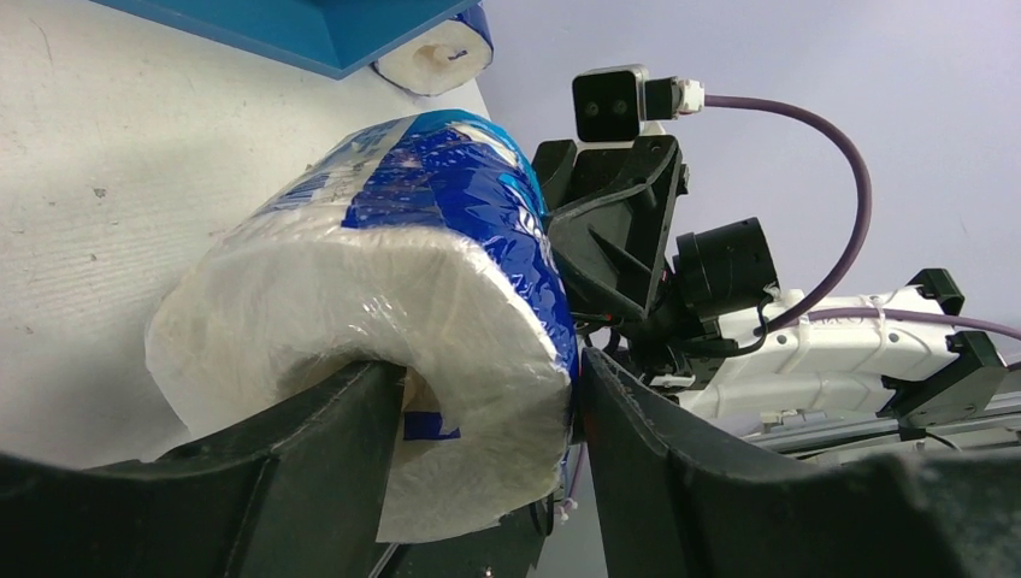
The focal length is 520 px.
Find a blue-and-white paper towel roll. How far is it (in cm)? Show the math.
Position in the image: (441, 59)
Endpoints: (397, 84), (489, 32)
Apparent size = √((489 - 397)² + (84 - 32)²) = 106 px
Actual size ≈ 10.1 cm
Depth = focal length · actual size / apparent size = 520 · 10.1 / 106 = 49.5 cm
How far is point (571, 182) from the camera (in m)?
0.300
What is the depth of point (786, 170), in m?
0.689
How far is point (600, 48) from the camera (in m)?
0.715
